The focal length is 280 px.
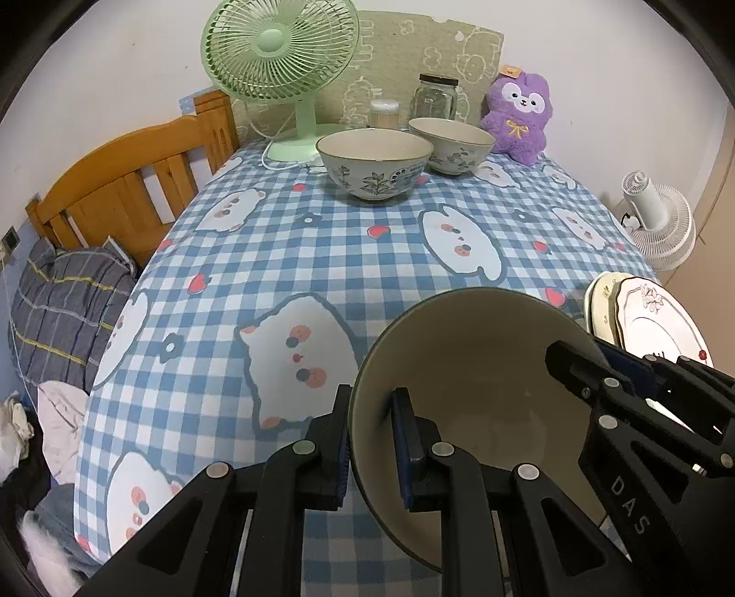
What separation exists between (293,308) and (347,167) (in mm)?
143

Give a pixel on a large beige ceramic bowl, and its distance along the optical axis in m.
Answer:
(472, 367), 0.138 m

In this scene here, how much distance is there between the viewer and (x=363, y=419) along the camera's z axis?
0.096 metres

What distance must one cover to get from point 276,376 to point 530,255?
26.8 cm

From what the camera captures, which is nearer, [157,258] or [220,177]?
[157,258]

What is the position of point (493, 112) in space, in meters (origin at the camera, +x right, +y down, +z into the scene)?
(0.240, -0.409, 0.402)

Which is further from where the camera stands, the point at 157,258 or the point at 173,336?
the point at 157,258

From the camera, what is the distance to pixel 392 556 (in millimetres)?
114

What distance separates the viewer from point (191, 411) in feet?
0.522

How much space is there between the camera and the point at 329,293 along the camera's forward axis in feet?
0.726

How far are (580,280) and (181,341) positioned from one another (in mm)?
387

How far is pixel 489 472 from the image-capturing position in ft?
0.225

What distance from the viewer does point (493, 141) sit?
0.306m

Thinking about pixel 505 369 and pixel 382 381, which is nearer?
pixel 382 381

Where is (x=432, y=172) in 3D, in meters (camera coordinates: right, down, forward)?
(0.090, -0.217, 0.366)

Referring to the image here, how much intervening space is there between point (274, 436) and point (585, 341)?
0.180 metres

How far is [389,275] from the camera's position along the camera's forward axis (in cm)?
23.4

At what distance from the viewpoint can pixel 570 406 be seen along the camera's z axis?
0.114m
